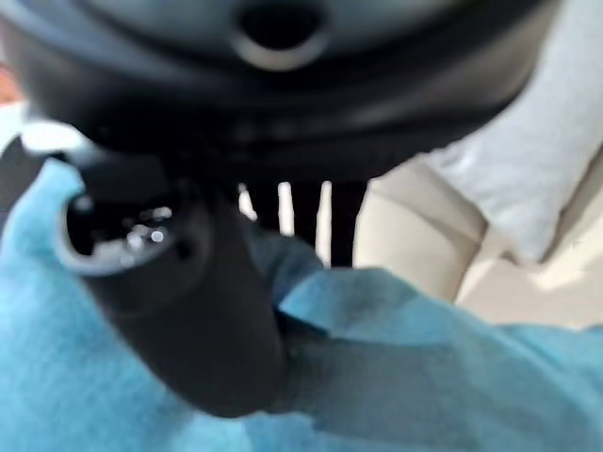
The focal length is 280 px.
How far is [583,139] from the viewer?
0.785 feet

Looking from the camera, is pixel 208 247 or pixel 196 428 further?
pixel 196 428

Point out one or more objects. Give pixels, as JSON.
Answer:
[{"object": "blue fabric", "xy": [424, 358]}]

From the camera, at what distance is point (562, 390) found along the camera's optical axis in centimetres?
12.8

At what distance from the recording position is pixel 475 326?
0.143 m

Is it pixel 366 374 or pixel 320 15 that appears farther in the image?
pixel 366 374

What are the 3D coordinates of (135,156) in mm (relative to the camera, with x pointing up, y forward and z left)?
(17, 62, 36)

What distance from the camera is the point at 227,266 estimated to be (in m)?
0.077

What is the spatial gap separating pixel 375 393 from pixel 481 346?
58mm

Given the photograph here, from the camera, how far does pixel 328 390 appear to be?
10.5 cm

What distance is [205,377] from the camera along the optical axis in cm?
8.6

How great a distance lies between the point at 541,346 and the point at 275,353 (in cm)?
13.1

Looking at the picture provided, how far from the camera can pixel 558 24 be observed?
22.7cm

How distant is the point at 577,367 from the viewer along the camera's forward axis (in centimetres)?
13.0

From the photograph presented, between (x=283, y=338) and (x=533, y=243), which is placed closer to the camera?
(x=283, y=338)

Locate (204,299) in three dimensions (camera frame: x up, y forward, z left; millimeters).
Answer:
(-17, 74, 25)

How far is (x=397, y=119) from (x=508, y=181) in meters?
0.264

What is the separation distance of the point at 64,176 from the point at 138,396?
0.084m
